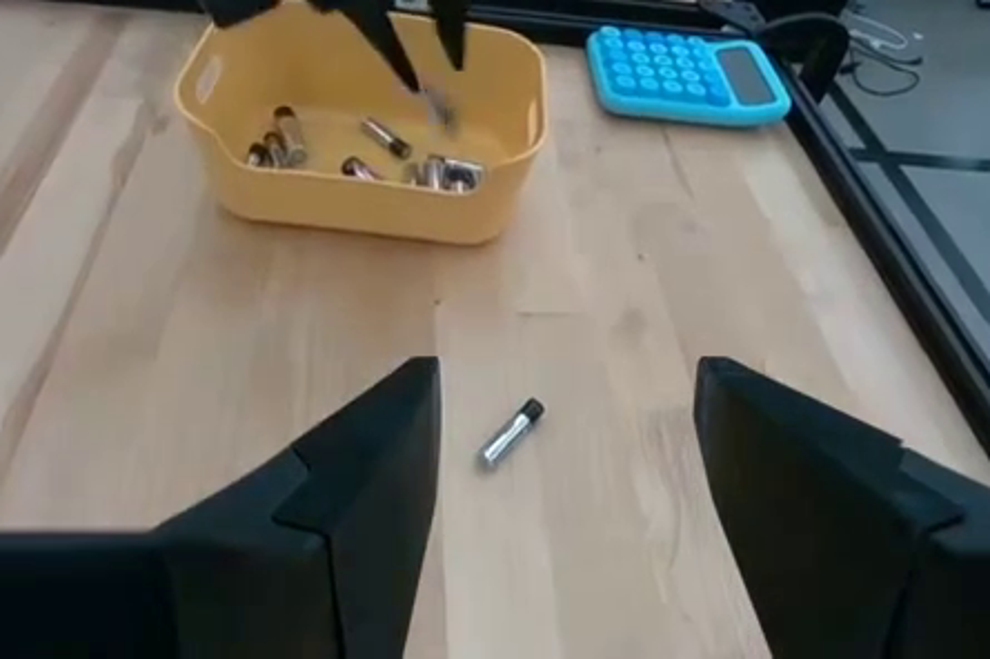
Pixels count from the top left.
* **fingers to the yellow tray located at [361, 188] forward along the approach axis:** 30 centimetres
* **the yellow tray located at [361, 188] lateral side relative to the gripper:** left
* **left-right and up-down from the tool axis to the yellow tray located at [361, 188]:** 9 centimetres left, then 5 centimetres down
